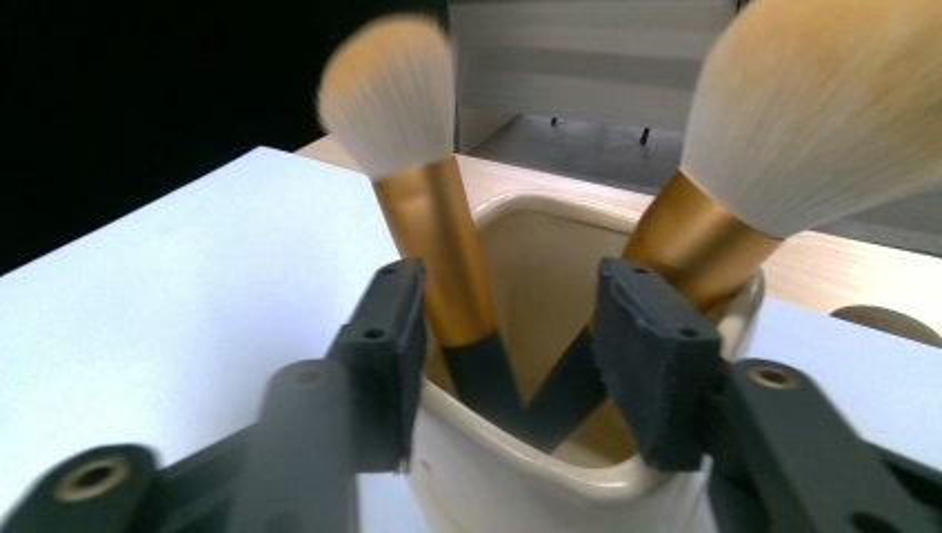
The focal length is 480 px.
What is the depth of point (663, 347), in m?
0.067
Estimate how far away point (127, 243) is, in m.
0.396
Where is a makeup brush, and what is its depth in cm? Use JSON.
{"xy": [387, 83], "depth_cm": 11.0}
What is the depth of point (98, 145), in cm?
100.0
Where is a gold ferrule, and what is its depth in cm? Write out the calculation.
Location: (423, 200)
Edge pixels: (412, 167), (470, 340)
Span in the image = √((470 − 412)² + (340 − 167)²) = 182 px
True span ≈ 4.5 cm
Depth = focal length × true span / span in the image = 480 × 4.5 / 182 = 11.9 cm
